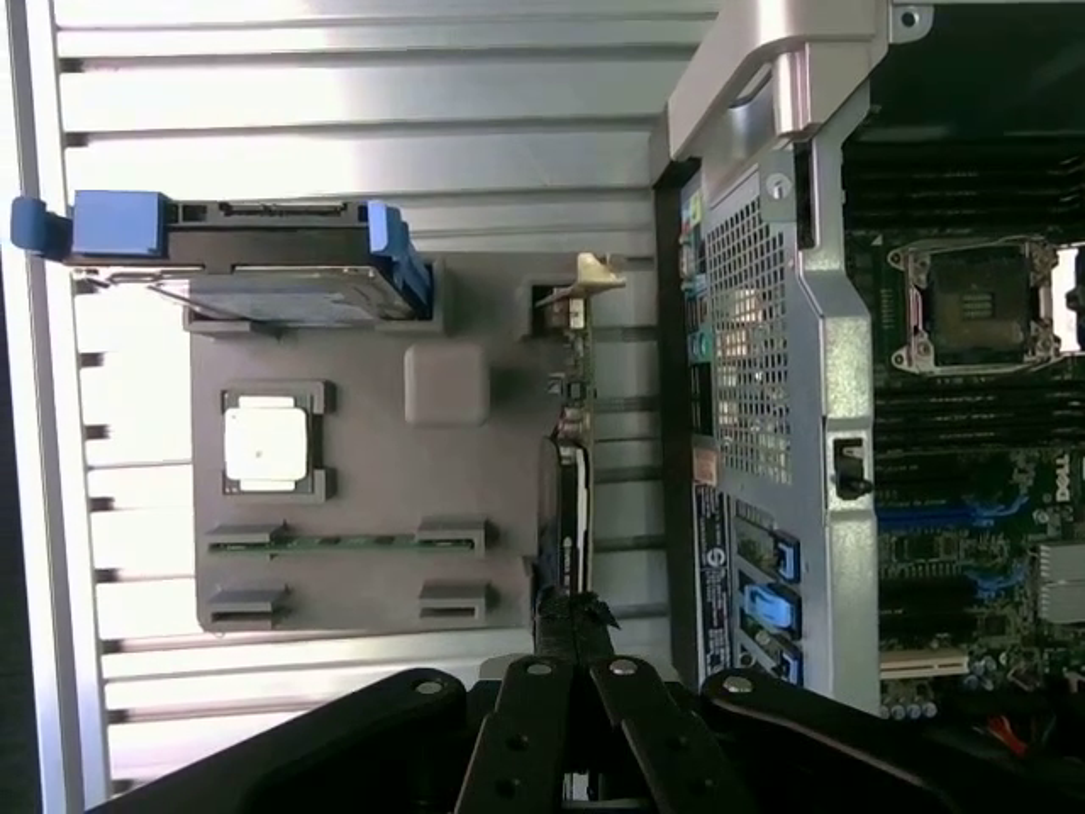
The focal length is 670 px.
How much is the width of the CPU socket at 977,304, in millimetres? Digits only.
82
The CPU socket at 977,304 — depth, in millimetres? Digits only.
366
